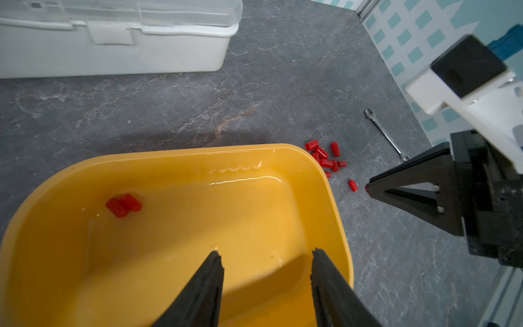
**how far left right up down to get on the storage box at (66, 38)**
17.4 cm to the left and 10.4 cm up, roughly.

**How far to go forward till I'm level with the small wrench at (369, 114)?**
Something like 32.8 cm.

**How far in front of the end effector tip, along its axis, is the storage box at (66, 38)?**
About 12.6 cm, forward only.

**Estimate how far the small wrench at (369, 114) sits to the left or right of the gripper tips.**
About 22.7 cm to the right.

